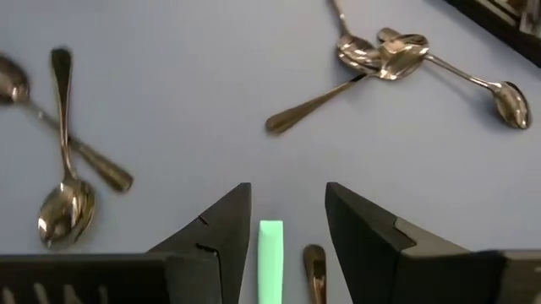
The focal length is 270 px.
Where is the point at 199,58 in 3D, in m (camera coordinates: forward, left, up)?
(0.256, 0.066, 0.088)

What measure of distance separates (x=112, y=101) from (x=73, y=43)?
0.232 feet

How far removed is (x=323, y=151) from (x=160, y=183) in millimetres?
142

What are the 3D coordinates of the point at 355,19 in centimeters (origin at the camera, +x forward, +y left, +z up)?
(28.1, -8.8, 13.7)

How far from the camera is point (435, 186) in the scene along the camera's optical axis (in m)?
0.244

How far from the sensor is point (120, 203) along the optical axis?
21.9 centimetres

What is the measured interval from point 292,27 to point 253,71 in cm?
6.3

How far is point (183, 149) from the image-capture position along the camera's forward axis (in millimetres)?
234

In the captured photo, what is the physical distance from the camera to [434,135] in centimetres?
25.6

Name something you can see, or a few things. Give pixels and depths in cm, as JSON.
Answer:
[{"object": "teal-handled spoon", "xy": [270, 270], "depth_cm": 20.8}]

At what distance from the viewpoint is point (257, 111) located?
0.814 ft

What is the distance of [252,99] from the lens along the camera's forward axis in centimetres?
25.1

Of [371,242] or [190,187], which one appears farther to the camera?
[190,187]

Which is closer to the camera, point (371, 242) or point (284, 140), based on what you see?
point (371, 242)

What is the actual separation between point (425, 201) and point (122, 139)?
268 mm

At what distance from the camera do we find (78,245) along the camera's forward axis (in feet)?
0.686

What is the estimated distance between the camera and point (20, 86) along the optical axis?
0.751 ft

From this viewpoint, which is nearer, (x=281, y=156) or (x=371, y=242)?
(x=371, y=242)
